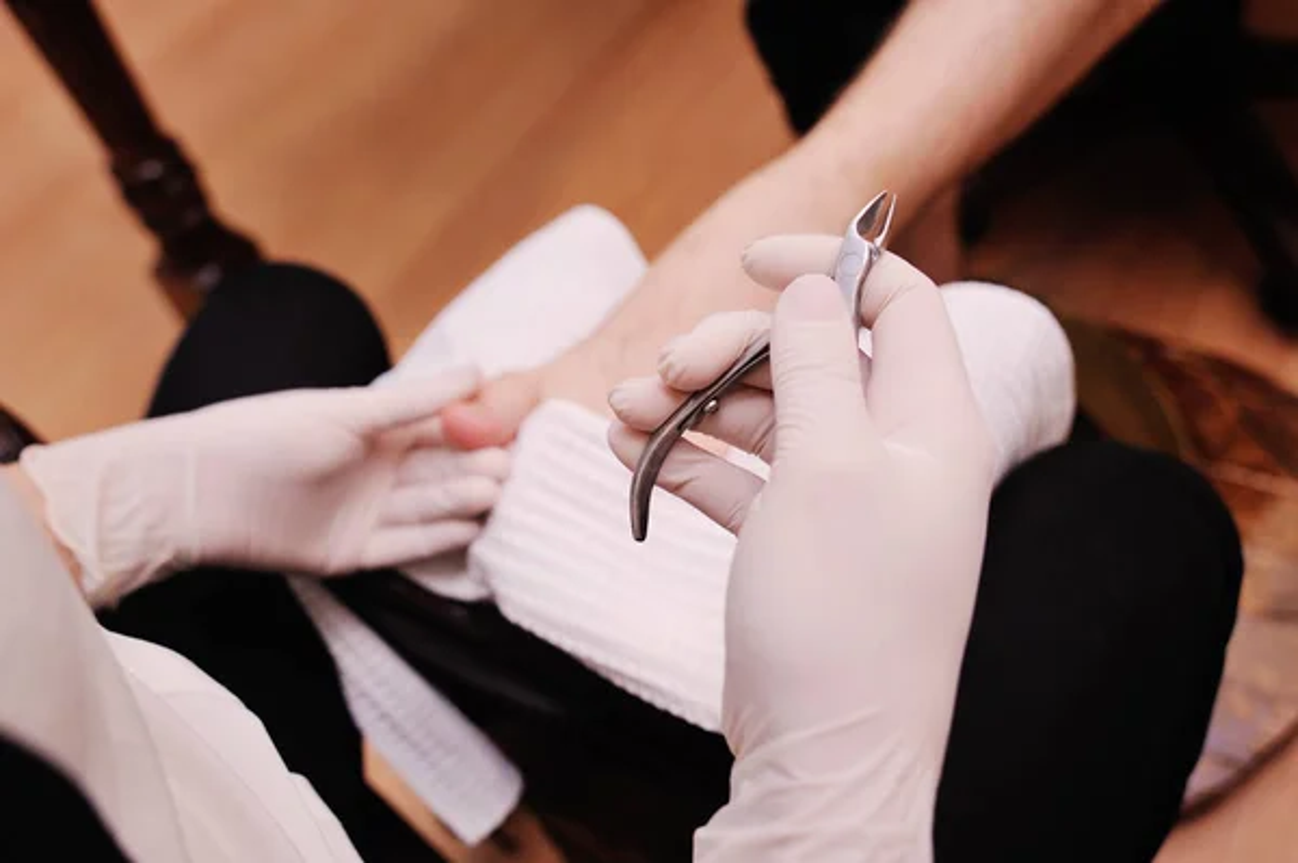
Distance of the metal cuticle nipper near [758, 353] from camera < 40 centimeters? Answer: No.
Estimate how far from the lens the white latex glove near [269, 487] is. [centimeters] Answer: 68.0 centimeters.
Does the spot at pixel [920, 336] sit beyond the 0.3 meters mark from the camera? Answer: Yes.
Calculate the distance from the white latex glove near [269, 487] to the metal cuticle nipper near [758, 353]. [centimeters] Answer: 23.0 centimeters.
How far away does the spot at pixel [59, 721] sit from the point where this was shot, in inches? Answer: 16.3 inches.
